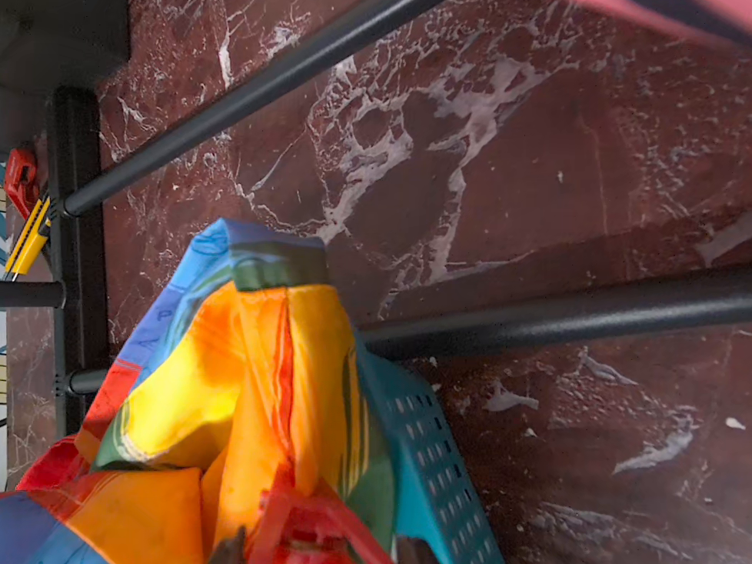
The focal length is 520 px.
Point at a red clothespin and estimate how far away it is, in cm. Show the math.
Position in the image: (24, 158)
Endpoints: (21, 147), (21, 215)
Apparent size = 215 - 147 = 68 px
Physical size ≈ 7.7 cm
Distance from the camera = focal length · physical size / apparent size = 520 · 7.7 / 68 = 58.9 cm
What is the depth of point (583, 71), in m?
0.232
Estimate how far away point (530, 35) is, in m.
0.248
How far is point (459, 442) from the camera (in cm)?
26.2
